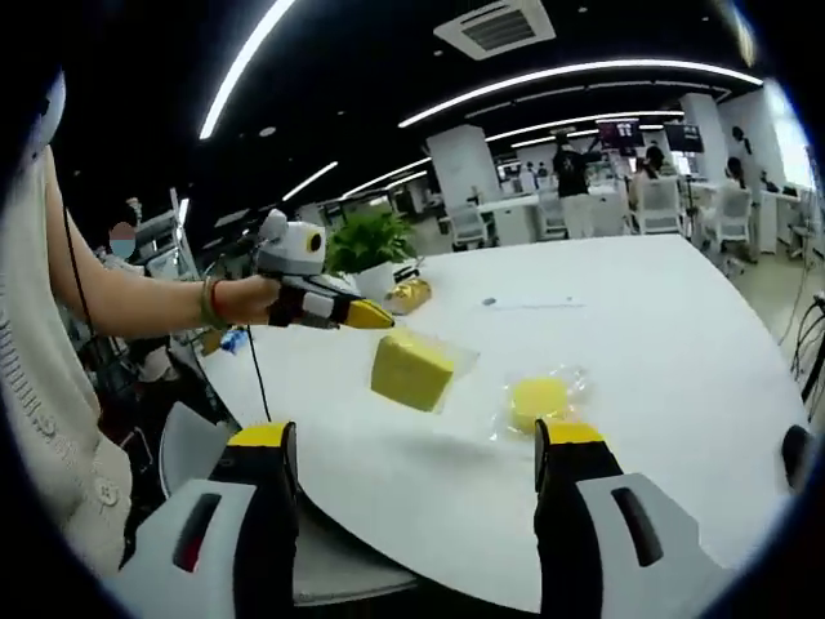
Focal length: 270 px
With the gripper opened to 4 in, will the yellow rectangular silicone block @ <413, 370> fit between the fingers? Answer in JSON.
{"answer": true}
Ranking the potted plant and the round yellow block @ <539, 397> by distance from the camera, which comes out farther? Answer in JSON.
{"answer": "potted plant"}
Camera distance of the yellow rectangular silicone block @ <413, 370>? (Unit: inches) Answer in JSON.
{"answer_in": 10.8}
